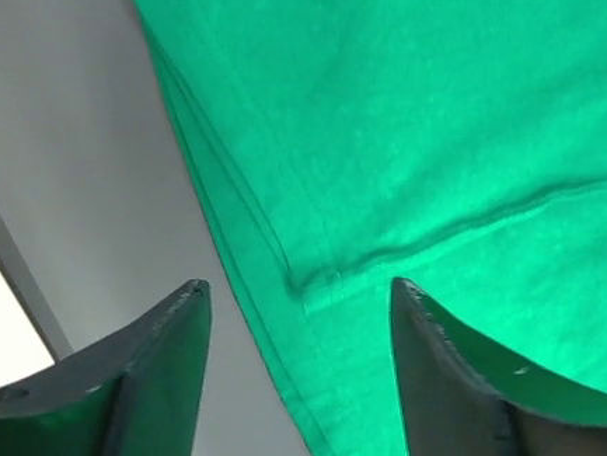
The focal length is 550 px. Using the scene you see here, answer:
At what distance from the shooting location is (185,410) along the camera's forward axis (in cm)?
11.7

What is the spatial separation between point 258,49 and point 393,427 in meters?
0.194

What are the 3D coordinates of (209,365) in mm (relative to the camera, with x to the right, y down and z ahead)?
(-46, 66, 265)

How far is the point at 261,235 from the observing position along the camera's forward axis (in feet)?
0.784

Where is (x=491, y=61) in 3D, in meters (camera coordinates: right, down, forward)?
(0.074, -0.066, 0.215)

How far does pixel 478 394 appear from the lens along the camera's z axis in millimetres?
74

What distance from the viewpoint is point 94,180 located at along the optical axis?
23.1 centimetres

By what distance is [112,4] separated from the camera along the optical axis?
20.7 centimetres

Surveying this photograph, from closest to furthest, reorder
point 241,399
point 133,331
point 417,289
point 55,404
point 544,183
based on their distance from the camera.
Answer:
1. point 55,404
2. point 133,331
3. point 417,289
4. point 544,183
5. point 241,399

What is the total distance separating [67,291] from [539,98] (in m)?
0.220

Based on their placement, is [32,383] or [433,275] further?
[433,275]

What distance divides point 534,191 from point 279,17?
12.9 cm

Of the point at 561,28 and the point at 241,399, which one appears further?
the point at 241,399

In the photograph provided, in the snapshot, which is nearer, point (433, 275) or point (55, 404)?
point (55, 404)

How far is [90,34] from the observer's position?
21.0 cm

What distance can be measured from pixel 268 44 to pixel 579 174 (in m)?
0.142

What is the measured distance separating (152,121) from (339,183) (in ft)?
0.268

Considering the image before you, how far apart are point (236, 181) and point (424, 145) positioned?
0.261 feet

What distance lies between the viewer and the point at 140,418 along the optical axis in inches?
3.41

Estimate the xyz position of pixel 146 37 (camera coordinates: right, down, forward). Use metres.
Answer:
(-0.061, -0.074, 0.210)

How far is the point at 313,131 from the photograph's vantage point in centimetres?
22.3

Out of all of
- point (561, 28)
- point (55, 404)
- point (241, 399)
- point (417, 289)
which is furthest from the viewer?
point (241, 399)

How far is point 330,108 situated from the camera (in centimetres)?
22.0
